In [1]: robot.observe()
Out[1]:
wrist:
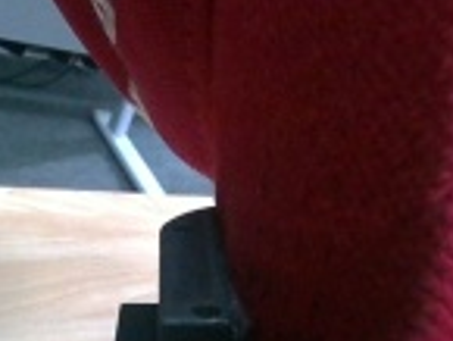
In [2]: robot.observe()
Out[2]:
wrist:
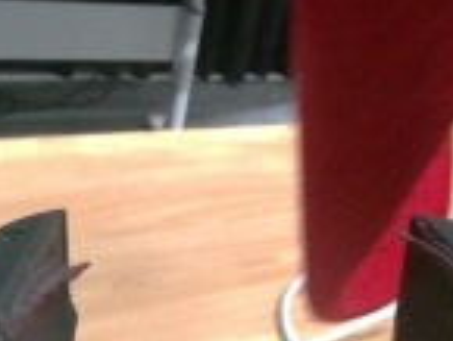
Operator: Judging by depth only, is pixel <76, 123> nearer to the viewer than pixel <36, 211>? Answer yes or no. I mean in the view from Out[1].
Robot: no
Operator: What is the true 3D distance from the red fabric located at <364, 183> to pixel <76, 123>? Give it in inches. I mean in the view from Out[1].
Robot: roughly 78.1 inches
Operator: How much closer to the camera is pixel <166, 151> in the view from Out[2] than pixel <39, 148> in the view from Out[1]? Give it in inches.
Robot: 49.2 inches
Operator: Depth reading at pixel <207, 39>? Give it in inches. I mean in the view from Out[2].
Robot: roughly 95.0 inches
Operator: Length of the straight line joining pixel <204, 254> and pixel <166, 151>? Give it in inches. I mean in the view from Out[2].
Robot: roughly 5.8 inches
